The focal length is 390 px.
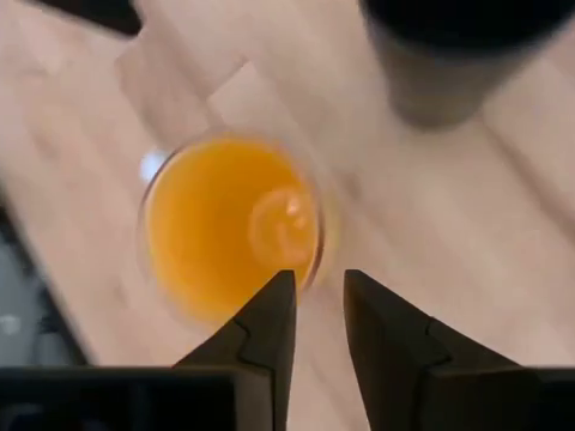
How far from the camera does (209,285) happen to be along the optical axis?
0.618 ft

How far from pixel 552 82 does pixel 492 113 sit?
36mm

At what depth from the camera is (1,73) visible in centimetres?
33.7

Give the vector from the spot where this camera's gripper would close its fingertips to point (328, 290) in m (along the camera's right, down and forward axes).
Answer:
(0.016, 0.029, 0.145)

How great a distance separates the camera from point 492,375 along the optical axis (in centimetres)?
4.5

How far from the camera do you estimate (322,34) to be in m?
0.26

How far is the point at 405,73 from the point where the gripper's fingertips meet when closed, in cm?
9.3

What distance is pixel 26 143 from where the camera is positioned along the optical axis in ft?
1.07

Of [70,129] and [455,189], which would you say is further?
[70,129]

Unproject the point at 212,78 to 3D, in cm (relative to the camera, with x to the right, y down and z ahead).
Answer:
(-5.4, -9.9, 28.2)

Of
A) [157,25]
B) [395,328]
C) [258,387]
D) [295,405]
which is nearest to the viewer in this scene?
[258,387]

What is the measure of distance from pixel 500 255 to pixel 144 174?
9.82 inches

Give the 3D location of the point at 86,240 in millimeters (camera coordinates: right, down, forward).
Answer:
(-158, 19, 306)

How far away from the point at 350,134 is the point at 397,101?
36 millimetres

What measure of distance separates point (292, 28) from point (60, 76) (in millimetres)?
198

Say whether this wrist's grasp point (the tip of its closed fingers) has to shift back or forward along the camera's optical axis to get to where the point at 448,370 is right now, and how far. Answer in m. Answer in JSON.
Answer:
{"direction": "back", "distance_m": 0.052}

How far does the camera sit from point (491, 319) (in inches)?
8.99

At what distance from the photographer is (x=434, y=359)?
0.06 metres

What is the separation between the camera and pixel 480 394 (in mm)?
47

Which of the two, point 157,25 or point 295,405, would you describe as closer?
point 295,405

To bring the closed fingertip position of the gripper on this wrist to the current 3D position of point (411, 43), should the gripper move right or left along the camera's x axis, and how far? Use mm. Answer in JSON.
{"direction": "right", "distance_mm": 28}

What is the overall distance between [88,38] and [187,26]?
0.09 meters

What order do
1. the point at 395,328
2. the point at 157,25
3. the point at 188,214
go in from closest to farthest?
the point at 395,328 → the point at 188,214 → the point at 157,25

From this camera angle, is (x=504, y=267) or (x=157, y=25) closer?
(x=504, y=267)

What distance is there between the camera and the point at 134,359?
0.955ft

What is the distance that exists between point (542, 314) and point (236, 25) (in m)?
0.27

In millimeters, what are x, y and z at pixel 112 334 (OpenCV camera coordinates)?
(-135, 92, 297)
